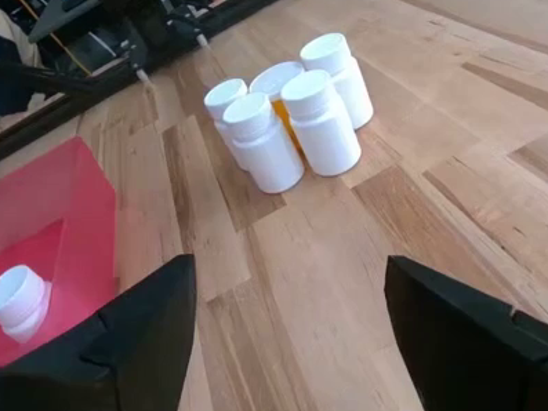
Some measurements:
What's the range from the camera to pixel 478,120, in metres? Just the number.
0.317
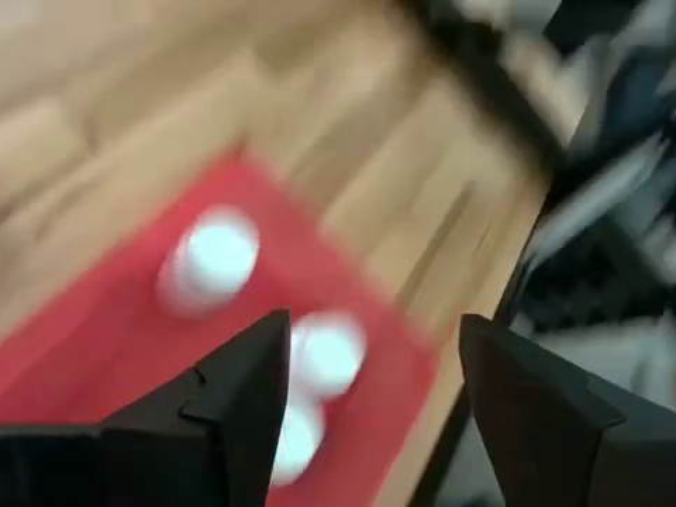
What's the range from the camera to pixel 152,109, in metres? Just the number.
0.310
